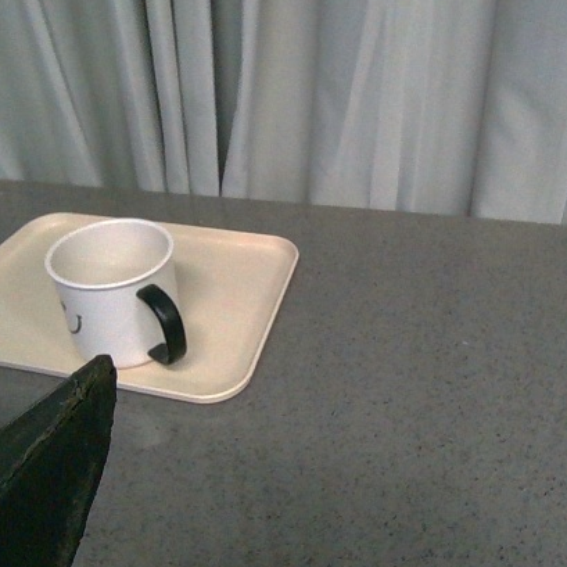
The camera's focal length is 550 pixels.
how far forward must the claw go to be level with the plate @ (232, 284)
Answer in centimeters. 36.4
Which way, and how far, should the hand shift sideways to be centered on the plate @ (232, 284) (centimeters)? Positive means right. -7.4
